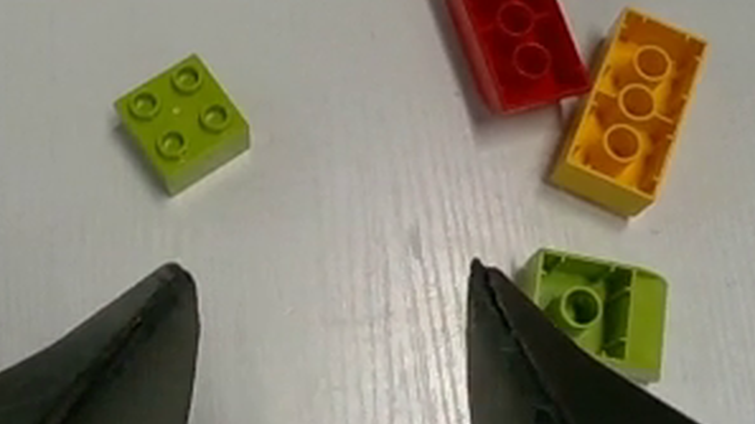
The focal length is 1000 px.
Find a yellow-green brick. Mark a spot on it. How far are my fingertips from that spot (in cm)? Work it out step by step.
Where the fingertips would meet: pixel (329, 290), depth ≈ 14.9 cm
Yellow-green brick: pixel (186, 128), depth ≈ 31.6 cm
Ahead = object depth - fingertip depth = 31.6 - 14.9 = 16.7 cm
Right of the fingertips ≈ -5.2 cm
Down from the fingertips ≈ -3.3 cm
Straight-line distance = sqrt(ahead^2 + right^2 + down^2) = sqrt(16.7^2 + (-5.2)^2 + (-3.3)^2) = 17.8 cm
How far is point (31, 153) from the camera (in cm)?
32.7
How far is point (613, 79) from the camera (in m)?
0.348
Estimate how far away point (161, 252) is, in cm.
32.1
